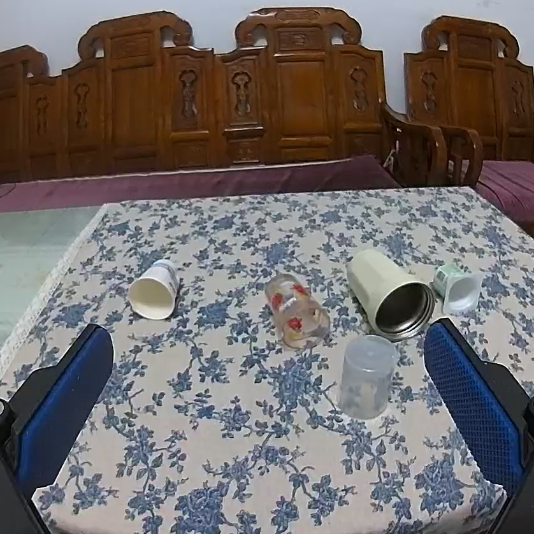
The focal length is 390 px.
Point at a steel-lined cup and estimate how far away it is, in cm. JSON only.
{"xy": [399, 304], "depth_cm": 52.1}
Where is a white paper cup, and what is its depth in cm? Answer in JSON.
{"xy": [155, 292], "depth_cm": 54.1}
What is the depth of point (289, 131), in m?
1.575
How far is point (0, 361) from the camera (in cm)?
44.1
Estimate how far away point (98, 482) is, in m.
0.300
